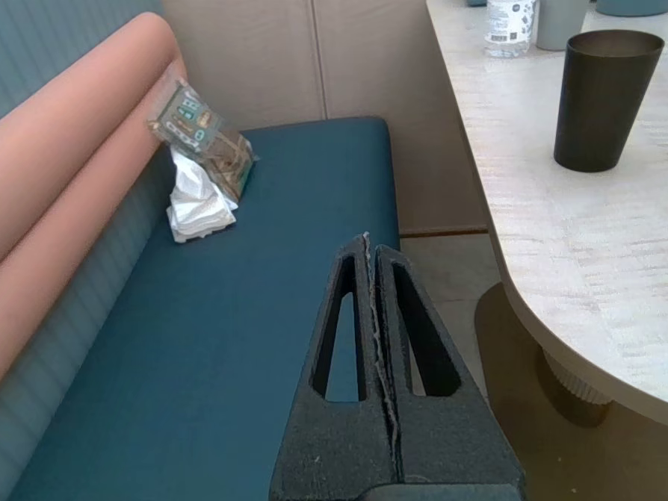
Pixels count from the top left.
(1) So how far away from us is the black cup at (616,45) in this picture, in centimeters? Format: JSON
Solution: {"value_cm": 44.8}
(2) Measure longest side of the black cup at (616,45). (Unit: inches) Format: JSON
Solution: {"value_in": 5.1}
